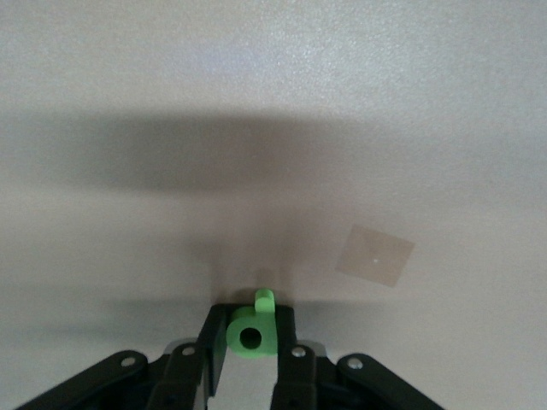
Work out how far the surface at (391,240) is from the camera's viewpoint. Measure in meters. 0.147 m
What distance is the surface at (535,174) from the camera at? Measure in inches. 5.5 in
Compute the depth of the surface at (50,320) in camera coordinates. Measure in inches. 6.3 in
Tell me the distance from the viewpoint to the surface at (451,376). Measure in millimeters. 170 mm
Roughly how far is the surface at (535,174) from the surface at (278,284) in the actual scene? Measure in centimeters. 12.1 cm
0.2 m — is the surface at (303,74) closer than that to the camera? Yes
